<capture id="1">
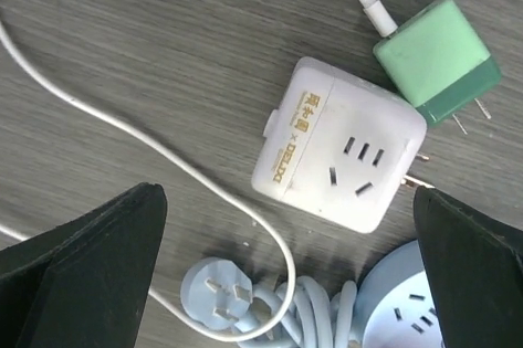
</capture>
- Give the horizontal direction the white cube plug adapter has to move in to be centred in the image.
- Left
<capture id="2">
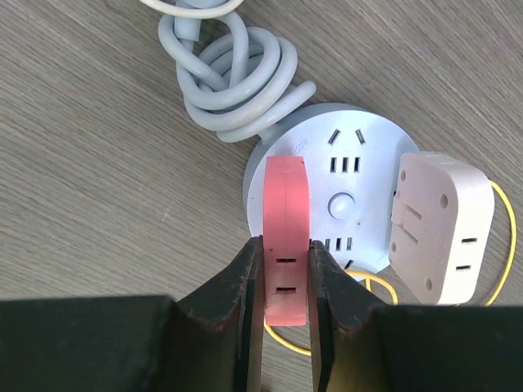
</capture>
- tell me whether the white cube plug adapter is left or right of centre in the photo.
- Right
